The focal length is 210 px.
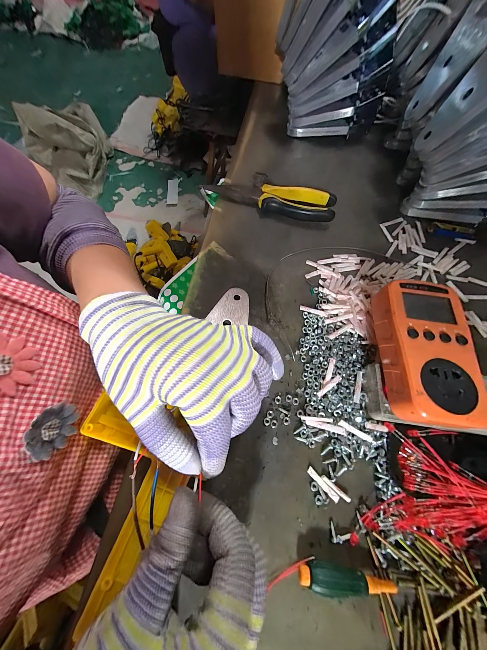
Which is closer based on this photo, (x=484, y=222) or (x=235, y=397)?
(x=235, y=397)

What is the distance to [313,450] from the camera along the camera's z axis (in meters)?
0.206

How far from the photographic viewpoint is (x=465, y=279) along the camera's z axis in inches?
10.69

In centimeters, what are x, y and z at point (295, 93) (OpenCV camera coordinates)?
(7.9, -35.1, 31.7)

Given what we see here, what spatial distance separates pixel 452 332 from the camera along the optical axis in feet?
0.593

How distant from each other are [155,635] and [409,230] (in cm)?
44.2

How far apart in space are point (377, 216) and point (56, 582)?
607mm

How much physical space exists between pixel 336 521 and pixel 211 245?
0.325m

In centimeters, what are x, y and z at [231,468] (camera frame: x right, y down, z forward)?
(-1.2, 13.8, 20.1)

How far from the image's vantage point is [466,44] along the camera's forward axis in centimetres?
21.6

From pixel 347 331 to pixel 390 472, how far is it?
0.449 ft

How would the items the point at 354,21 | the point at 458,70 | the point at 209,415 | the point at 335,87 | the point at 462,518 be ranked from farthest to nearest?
the point at 335,87 > the point at 354,21 > the point at 458,70 > the point at 462,518 > the point at 209,415

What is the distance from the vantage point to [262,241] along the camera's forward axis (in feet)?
0.947

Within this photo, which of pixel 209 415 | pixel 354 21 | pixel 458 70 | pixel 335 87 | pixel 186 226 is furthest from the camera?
pixel 186 226

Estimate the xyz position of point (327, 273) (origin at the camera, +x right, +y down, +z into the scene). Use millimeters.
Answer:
(108, -66, 269)

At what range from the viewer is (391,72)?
28.6 cm

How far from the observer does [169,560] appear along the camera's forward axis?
11.5 centimetres

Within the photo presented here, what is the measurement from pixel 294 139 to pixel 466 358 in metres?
0.408

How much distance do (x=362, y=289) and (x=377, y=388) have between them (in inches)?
4.77

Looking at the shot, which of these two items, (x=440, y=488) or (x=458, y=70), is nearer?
(x=440, y=488)

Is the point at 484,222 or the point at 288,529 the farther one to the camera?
the point at 484,222

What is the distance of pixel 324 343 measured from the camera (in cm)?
23.5

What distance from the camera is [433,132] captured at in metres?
0.234
